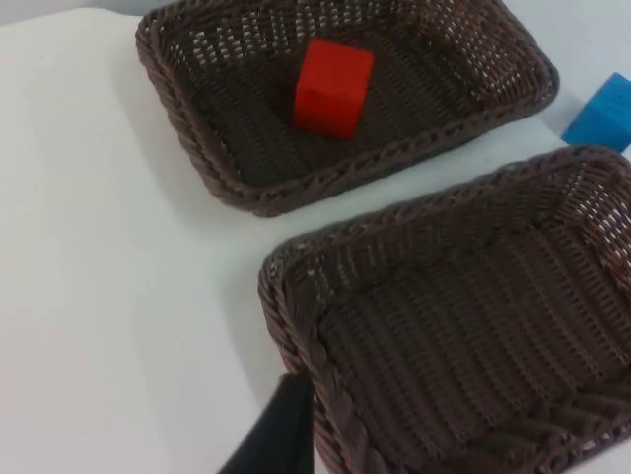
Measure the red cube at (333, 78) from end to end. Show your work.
Real size ≈ 6.7 cm
Edge pixels: (320, 132), (342, 45)
Size in pixels = sqrt((342 - 320)^2 + (132 - 45)^2) = 90 px
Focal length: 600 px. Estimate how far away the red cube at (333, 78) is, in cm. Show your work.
Depth = focal length * real size / size in pixels = 600 * 6.7 / 90 = 44.7 cm
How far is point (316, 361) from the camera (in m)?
0.390
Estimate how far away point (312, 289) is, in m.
0.411
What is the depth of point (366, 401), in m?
0.396
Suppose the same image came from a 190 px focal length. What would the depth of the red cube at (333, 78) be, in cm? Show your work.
Depth = focal length * real size / size in pixels = 190 * 6.7 / 90 = 14.1 cm
